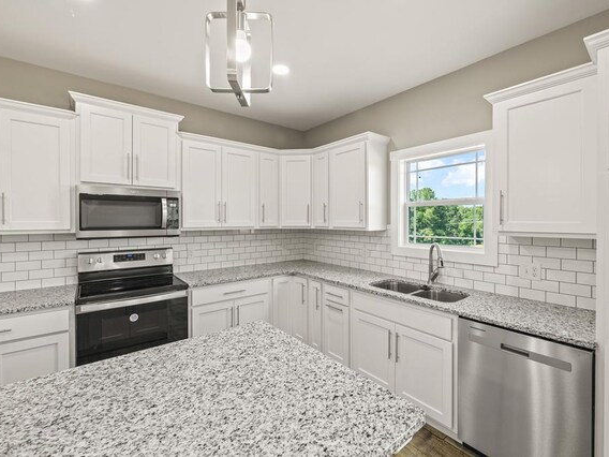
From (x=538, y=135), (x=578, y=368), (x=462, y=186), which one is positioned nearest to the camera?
(x=578, y=368)

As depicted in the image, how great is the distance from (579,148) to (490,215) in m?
0.77

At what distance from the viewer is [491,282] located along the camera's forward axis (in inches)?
92.4

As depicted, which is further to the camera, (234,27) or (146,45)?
(146,45)

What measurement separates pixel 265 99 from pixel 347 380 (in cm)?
299

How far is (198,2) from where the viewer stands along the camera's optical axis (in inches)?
71.2

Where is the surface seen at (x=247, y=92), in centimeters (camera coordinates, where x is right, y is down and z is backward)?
(-19, -46, -105)

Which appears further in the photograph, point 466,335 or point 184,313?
point 184,313

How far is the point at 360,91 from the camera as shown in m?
3.03

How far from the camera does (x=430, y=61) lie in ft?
8.00

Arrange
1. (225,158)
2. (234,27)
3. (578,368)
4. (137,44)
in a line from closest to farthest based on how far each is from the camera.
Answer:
1. (234,27)
2. (578,368)
3. (137,44)
4. (225,158)

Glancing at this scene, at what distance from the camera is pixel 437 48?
7.40ft

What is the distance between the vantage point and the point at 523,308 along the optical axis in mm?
1941

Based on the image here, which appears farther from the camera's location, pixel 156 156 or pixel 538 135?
pixel 156 156

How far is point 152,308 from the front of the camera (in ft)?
8.15

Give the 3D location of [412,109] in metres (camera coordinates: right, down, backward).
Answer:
(1.05, -1.15, -2.94)

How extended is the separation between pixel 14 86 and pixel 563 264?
4280 millimetres

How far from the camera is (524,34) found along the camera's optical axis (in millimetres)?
2071

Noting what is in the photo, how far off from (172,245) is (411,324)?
8.01 ft

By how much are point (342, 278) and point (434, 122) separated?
1675mm

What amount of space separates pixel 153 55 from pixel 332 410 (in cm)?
272

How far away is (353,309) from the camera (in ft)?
9.03

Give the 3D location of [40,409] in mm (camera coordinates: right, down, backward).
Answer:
(-744, 509, -882)
